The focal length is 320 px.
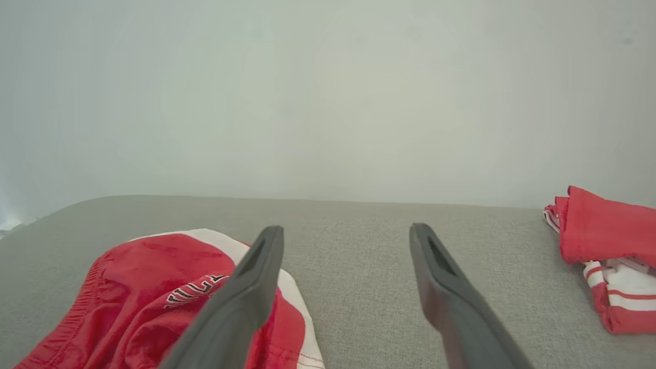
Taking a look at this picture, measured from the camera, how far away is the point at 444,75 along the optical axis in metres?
0.515

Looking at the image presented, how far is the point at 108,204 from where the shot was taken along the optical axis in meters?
0.589

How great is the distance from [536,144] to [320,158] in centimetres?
38.1

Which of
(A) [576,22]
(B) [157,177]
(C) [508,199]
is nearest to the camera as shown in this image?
(A) [576,22]

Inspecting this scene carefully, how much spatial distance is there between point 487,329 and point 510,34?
1.746ft

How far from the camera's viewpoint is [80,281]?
0.345 m

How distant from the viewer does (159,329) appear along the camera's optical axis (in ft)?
0.685

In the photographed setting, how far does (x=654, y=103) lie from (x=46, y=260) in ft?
2.833

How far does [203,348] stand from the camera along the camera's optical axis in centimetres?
6.4

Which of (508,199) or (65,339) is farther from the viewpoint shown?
(508,199)

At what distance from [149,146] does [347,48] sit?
489mm

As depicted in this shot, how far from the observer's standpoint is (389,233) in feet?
1.194

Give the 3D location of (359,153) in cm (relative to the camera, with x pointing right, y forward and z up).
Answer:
(6.0, 60.3, 5.8)

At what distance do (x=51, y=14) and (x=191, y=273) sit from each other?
74.9 centimetres

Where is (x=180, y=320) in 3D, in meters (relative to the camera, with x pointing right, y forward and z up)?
(-0.099, 0.211, -0.091)

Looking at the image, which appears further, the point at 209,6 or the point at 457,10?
the point at 209,6

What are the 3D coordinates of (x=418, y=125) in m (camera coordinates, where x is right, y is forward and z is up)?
(0.158, 0.552, 0.102)

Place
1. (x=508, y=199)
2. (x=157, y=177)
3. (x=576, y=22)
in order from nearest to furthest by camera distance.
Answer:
(x=576, y=22) < (x=508, y=199) < (x=157, y=177)

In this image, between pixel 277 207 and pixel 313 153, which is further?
pixel 313 153

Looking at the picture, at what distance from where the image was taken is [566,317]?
0.218 metres

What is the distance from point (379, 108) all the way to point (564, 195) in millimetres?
355

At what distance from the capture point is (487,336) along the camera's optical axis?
0.205 feet

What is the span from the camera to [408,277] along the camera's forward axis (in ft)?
0.934
